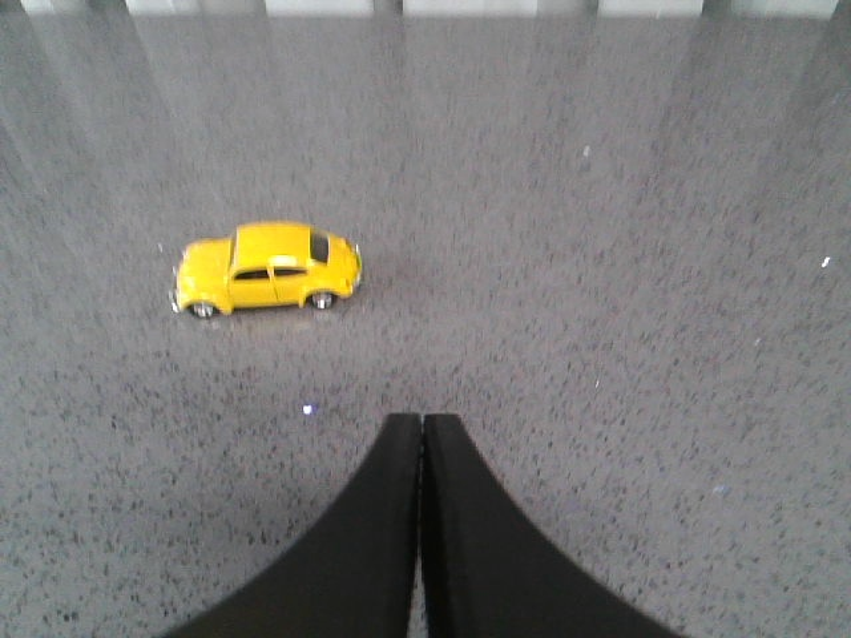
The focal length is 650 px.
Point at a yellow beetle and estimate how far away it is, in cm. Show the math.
Position in the image: (273, 262)
Endpoints: (175, 274), (361, 260)
Size in the image = sqrt((361 - 175)**2 + (274 - 260)**2) = 187 px
Physical size ~ 10.7 cm
Distance = focal length * physical size / size in the image = 650 * 10.7 / 187 = 37.2 cm
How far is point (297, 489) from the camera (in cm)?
31.8
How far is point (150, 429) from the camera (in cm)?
34.0
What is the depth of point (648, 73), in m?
0.541
